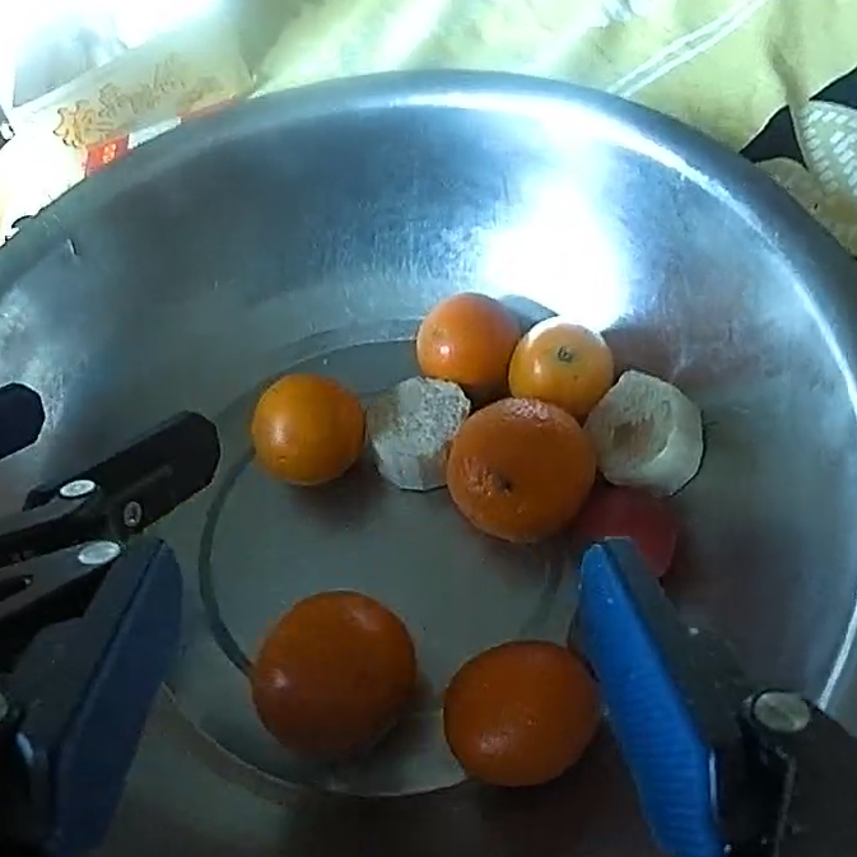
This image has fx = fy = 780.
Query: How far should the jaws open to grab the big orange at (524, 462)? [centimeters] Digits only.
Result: 4.0
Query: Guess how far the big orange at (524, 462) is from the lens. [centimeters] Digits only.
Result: 20.9
